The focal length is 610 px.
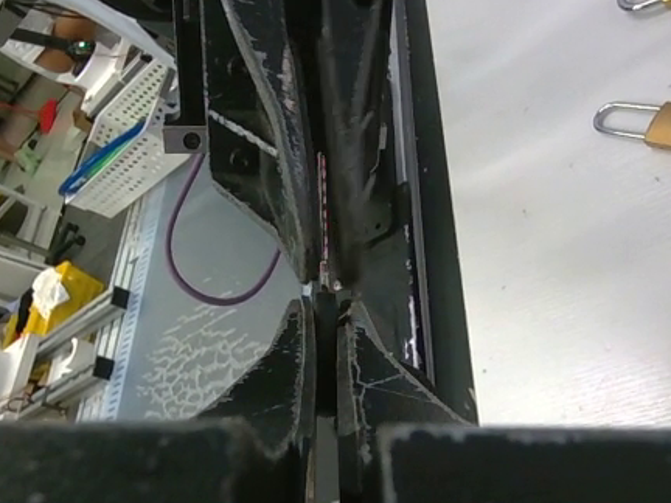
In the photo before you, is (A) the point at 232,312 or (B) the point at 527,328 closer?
(B) the point at 527,328

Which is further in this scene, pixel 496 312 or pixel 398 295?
pixel 398 295

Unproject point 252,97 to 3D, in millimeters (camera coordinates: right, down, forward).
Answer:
(-25, -47, 183)

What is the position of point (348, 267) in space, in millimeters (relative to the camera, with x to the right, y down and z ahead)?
(3, 4, 142)

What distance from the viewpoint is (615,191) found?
1.274ft

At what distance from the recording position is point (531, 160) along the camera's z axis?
448mm

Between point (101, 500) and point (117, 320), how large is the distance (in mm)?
897

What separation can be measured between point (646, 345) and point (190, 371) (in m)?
0.477

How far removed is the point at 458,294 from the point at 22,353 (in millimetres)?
816

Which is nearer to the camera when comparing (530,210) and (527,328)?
(527,328)

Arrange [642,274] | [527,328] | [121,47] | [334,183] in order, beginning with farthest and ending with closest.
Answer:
[121,47] → [527,328] → [642,274] → [334,183]

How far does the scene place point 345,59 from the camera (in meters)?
0.159

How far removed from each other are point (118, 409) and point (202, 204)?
0.286m

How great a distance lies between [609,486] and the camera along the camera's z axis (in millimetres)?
33

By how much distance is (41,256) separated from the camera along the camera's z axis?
411.2 cm

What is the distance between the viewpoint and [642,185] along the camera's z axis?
377mm

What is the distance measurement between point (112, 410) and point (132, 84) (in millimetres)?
574

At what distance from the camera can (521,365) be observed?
38.8 cm

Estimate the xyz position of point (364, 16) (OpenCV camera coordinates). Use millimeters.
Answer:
(8, -65, 165)

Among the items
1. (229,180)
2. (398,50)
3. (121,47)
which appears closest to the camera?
(229,180)

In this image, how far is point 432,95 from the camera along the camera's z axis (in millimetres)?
569

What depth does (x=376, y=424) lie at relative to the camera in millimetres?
76

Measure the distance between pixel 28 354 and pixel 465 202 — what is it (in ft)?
2.685
